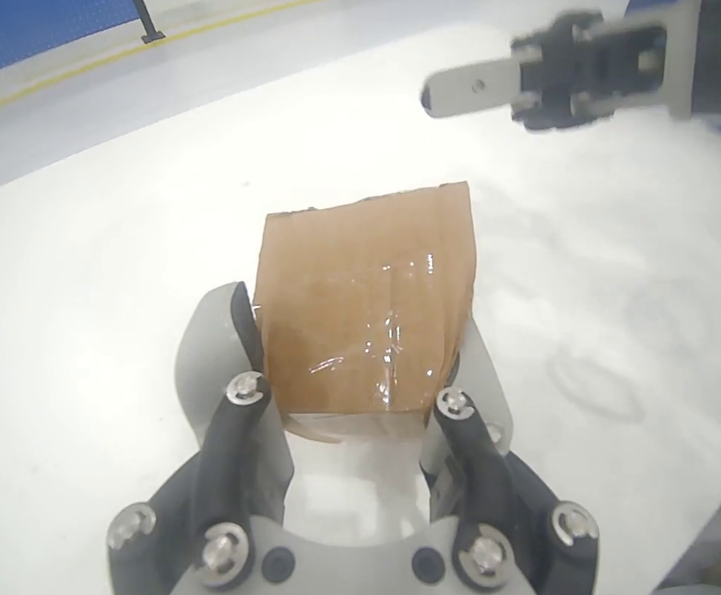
Q1. The spot at (166, 288) closer than 12 centimetres to the lens?
A1. No

Q2. Now find how far the spot at (476, 185) is from the carton @ (366, 315). [cm] Round it. Write numbers in words.
A2. Twenty-seven centimetres

Q3. how far the spot at (662, 40) from the spot at (226, 99)
[cm] Round it. Write numbers in words.
A3. Forty-six centimetres

Q4. Can you tell how far the spot at (15, 5) is from the camera? [cm] Round it. Write numbers in words.
A4. One hundred eighty centimetres

Q5. Q: distance between the spot at (15, 5) and the spot at (320, 62)? [cm] Round it. Write numbers in words.
A5. One hundred seventy-one centimetres

Q6. Distance from the spot at (166, 288) to the spot at (184, 2)? [cm] Round it. Write numbers in words.
A6. Two hundred eighty-seven centimetres

Q7. Depth reading at the carton @ (366, 315)? [cm] Round it. Write numbers in words.
A7. Twelve centimetres

